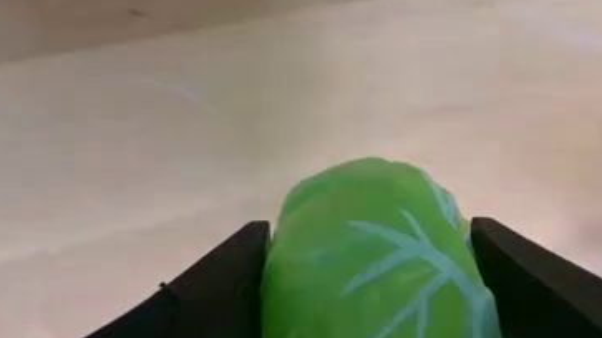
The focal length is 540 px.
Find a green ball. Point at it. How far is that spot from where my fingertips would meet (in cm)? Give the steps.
Where the fingertips would meet: at (367, 241), depth ≈ 10.9 cm
Green ball: at (382, 335), depth ≈ 7.4 cm
Ahead = object depth - fingertip depth = 7.4 - 10.9 = -3.5 cm
Right of the fingertips ≈ -0.1 cm
Down from the fingertips ≈ 0.7 cm
Distance = √(ahead² + right² + down²) = √((-3.5)² + (-0.1)² + 0.7²) = 3.6 cm
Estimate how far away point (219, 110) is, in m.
0.122
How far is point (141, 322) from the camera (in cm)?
6.4
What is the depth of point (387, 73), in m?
0.133
